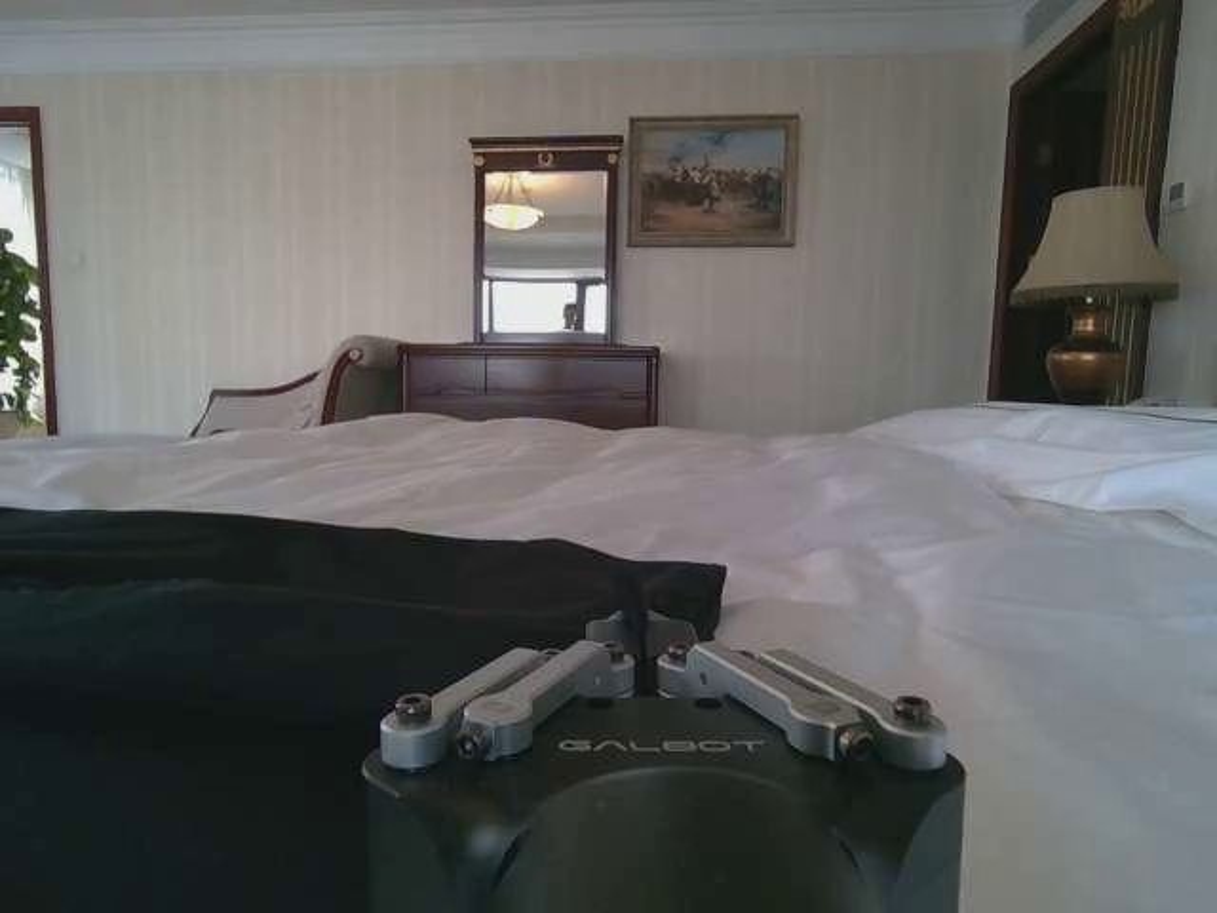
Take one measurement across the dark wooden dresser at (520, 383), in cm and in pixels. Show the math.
True size ≈ 113.8 cm
Edge pixels: (402, 380), (657, 388)
Apparent size = √((657 - 402)² + (388 - 380)²) = 255 px
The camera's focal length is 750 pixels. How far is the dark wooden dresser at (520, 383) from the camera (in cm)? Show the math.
Distance from the camera = focal length · true size / apparent size = 750 · 113.8 / 255 = 334.7 cm
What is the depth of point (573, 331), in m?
3.707
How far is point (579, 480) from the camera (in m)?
0.796
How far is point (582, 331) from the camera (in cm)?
370.1
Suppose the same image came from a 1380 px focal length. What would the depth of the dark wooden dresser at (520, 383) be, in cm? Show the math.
Distance from the camera = focal length · true size / apparent size = 1380 · 113.8 / 255 = 615.9 cm
